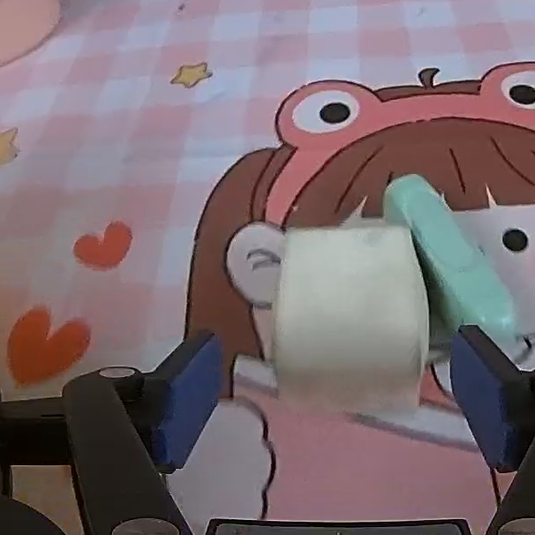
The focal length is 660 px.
Query: If the green eraser stays put and the white block at <350, 305> is nudged sideways toward it, is the white block at <350, 305> nudged right or left?
Result: right
Query: Going by the picture, should the green eraser be shifted right or left to make it more off-centre?
Result: right
